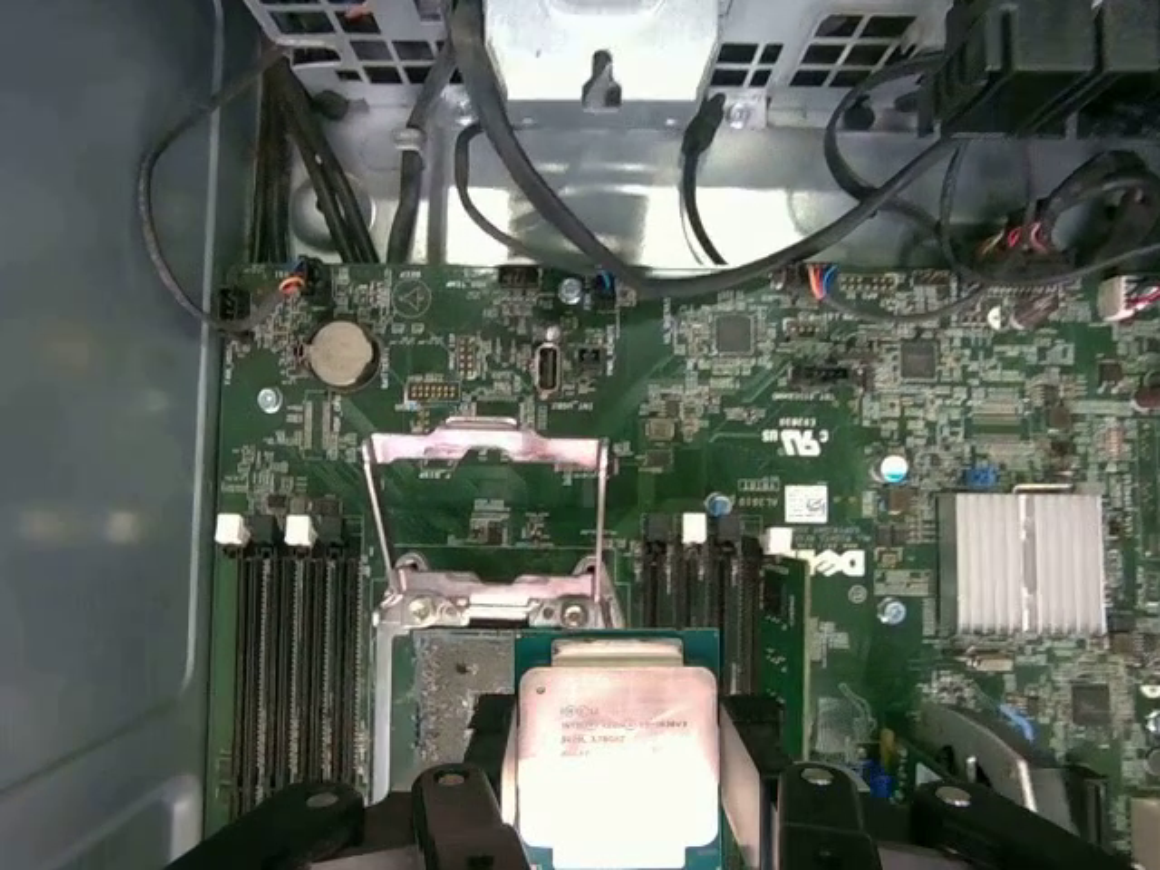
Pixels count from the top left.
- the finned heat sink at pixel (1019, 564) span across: 45 mm
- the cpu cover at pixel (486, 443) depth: 223 mm
